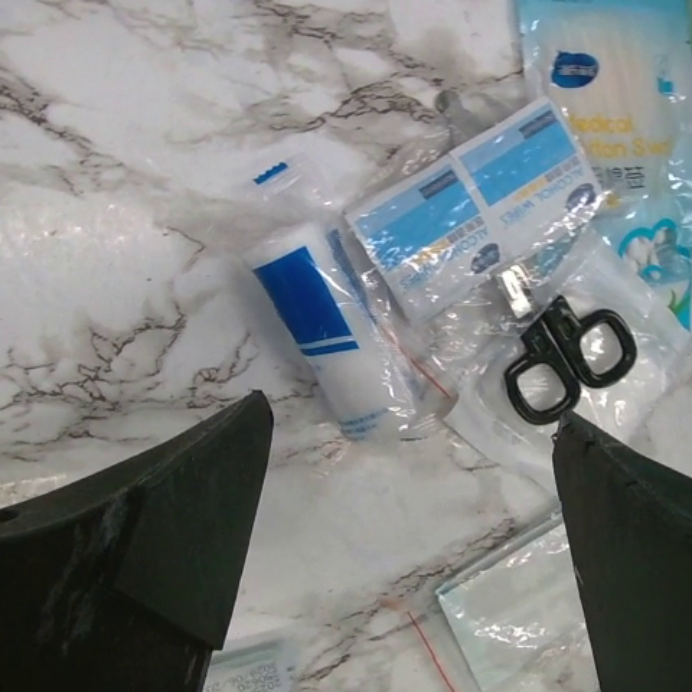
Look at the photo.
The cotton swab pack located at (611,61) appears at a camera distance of 9.9 inches.
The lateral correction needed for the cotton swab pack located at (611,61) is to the right.
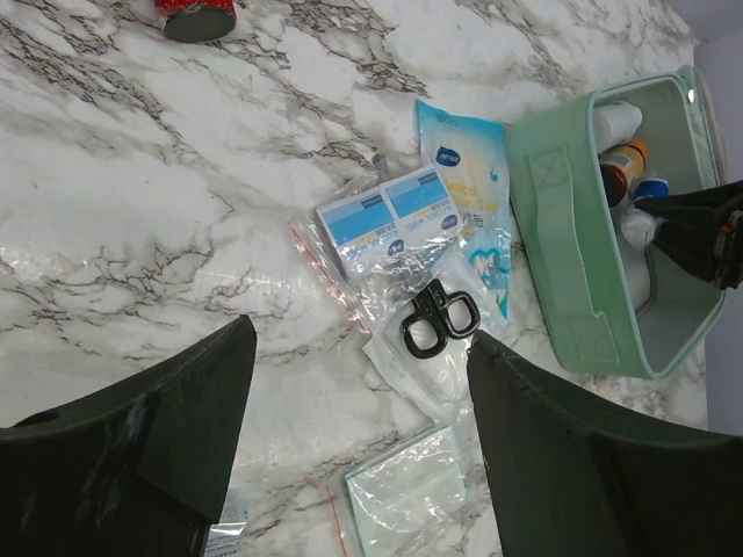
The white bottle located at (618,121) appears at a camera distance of 17.2 inches.
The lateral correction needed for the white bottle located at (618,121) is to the right.
